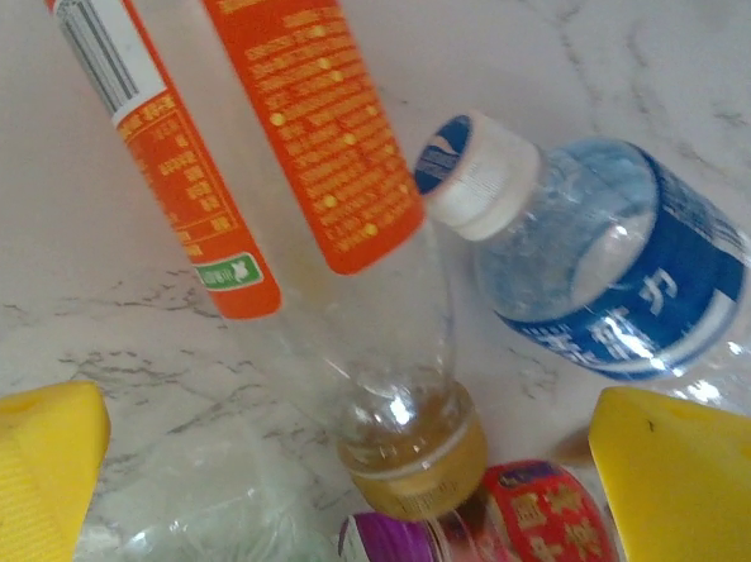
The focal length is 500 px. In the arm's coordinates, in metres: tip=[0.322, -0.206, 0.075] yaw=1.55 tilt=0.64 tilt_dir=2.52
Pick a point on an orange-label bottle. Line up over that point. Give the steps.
Orange-label bottle: pixel (308, 144)
Where the gripper would land: (311, 381)
Offset right in the picture ≈ -0.007 m
Offset up in the picture ≈ 0.051 m
Picture right, in the arm's axes = (cos(yaw), sin(yaw)) = (cos(1.55), sin(1.55)) = (0.021, 1.000)
Picture up, in the arm's axes = (-sin(yaw), cos(yaw)) = (-1.000, 0.021)
Move = offset right · picture right + offset up · picture up = -0.007 · (0.021, 1.000) + 0.051 · (-1.000, 0.021) = (-0.051, -0.006) m
Goal = tip + move = (0.322, -0.206) + (-0.051, -0.006) = (0.271, -0.212) m
Length of the move = √((-0.051)² + (-0.006)²) = 0.051 m
Lined up before the move (within 0.02 m)? 0.051 ≥ 0.02, so no
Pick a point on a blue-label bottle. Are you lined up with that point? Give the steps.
Blue-label bottle: pixel (612, 272)
Where the gripper would land: (311, 381)
Offset right in the picture ≈ 0.072 m
Offset up in the picture ≈ 0.026 m
Picture right, in the arm's axes = (cos(yaw), sin(yaw)) = (cos(1.55), sin(1.55)) = (0.021, 1.000)
Picture up, in the arm's axes = (-sin(yaw), cos(yaw)) = (-1.000, 0.021)
Move = offset right · picture right + offset up · picture up = 0.072 · (0.021, 1.000) + 0.026 · (-1.000, 0.021) = (-0.024, 0.073) m
Goal = tip + move = (0.322, -0.206) + (-0.024, 0.073) = (0.298, -0.133) m
Length of the move = √((-0.024)² + 0.073²) = 0.077 m
Lined up (within 0.02 m)? 0.077 ≥ 0.02, so no
